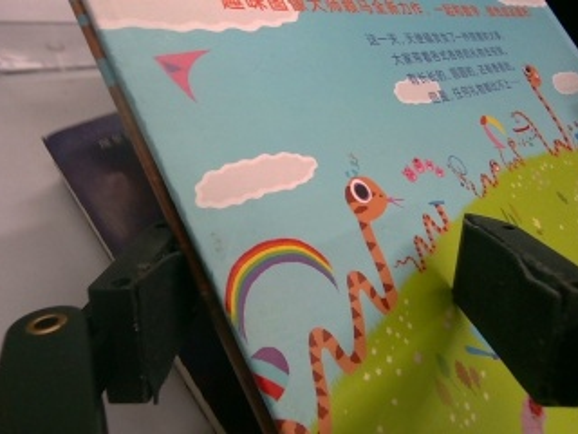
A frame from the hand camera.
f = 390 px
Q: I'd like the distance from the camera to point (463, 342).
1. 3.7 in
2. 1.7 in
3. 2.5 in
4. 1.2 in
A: 1.
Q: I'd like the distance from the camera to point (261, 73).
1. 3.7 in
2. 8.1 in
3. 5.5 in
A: 1.
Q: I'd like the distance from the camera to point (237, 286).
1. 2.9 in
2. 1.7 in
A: 1.
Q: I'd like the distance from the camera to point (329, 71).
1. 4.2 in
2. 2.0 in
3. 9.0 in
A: 1.
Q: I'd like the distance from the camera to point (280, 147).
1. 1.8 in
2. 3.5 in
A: 2.
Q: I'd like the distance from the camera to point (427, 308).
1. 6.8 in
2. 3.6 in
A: 2.
